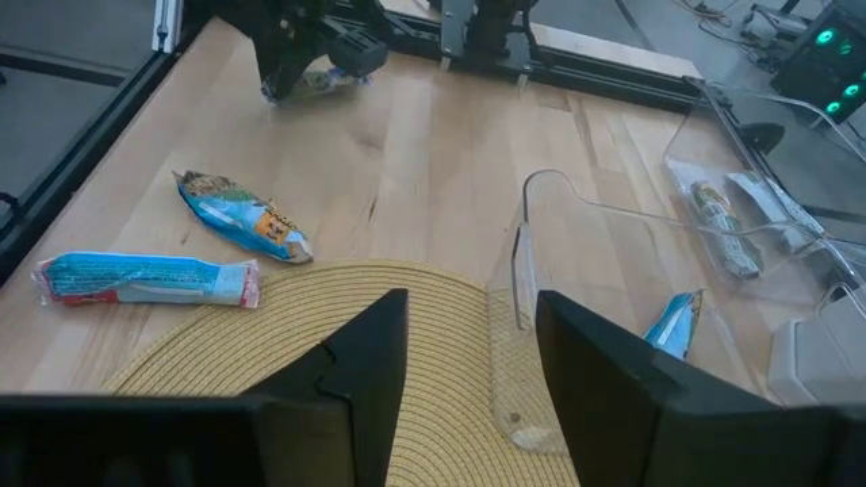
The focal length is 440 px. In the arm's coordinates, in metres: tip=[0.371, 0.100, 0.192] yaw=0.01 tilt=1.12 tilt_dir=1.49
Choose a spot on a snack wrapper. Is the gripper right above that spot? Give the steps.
Snack wrapper: pixel (245, 218)
Going straight down, the gripper lands: below the picture
Gap right in the picture ≈ -0.123 m
Gap up in the picture ≈ 0.178 m
Picture right, in the arm's axes = (cos(yaw), sin(yaw)) = (cos(0.01), sin(0.01)) = (1.000, 0.010)
Picture up, in the arm's axes = (-sin(yaw), cos(yaw)) = (-0.010, 1.000)
Move = gap right × picture right + gap up × picture up = -0.123 × (1.000, 0.010) + 0.178 × (-0.010, 1.000) = (-0.125, 0.177) m
Goal = tip + move = (0.371, 0.100) + (-0.125, 0.177) = (0.246, 0.277) m
Distance to move = √((-0.125)² + 0.177²) = 0.217 m
Lined up (within 0.02 m)? 0.217 ≥ 0.02, so no
